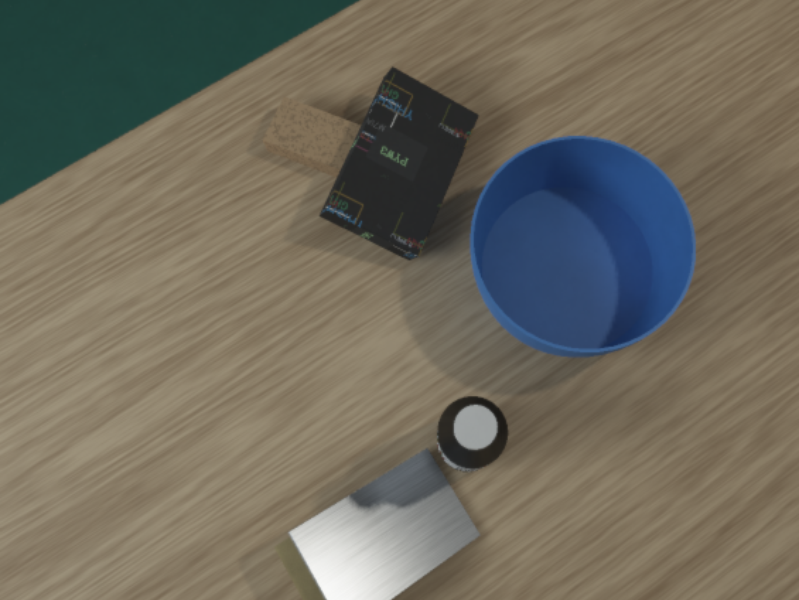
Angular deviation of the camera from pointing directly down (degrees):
13°
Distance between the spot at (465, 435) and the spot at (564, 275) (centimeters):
24 cm
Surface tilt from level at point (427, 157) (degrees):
21°
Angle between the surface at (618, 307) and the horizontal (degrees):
0°
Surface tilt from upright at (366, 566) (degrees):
64°
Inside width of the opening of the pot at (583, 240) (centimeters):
18 cm
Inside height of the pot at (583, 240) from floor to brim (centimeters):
9 cm
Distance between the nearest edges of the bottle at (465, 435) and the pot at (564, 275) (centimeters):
6 cm
